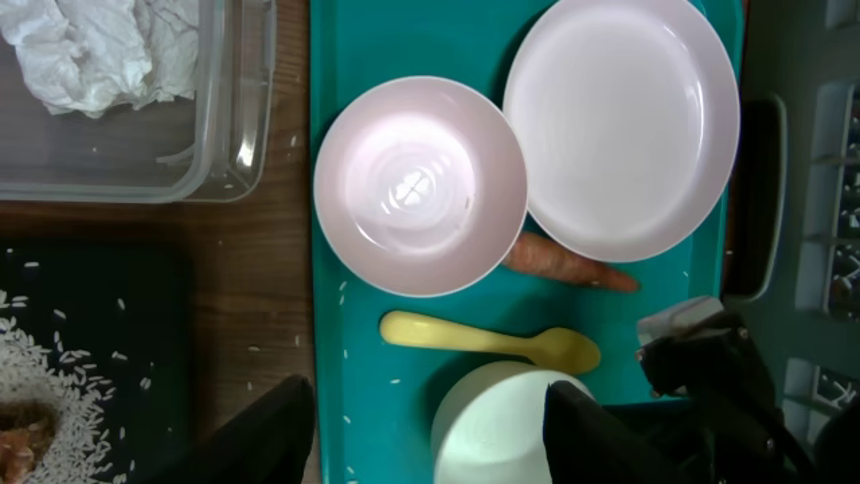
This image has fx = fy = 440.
Operator: For a straight-on approach to the white napkin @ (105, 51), what lateral and vertical repositioning does the gripper need first? [millimeters] No need to be exact. Spell it out.
Robot: One hundred fifty-one millimetres left, then sixty-four millimetres up
Operator: How far are the fingers' ends from the pale yellow spoon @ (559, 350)? [millimeters] No need to be exact. Spell it out.
Robot: Two hundred forty-five millimetres
Operator: How far away along the pointing direction is the white napkin from the gripper fingertips? [millimeters] No need to be exact. Spell it out.
Robot: One hundred forty-eight millimetres
